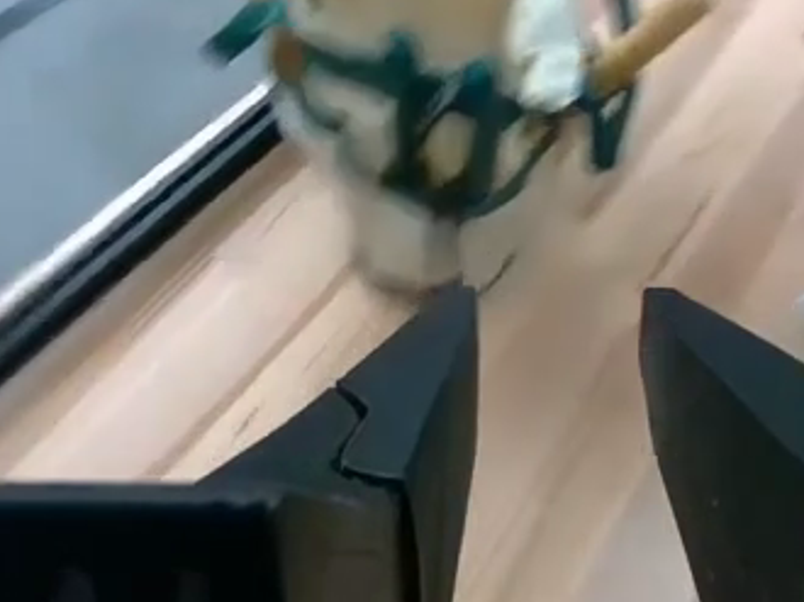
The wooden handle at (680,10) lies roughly 10 inches from the fingertips.
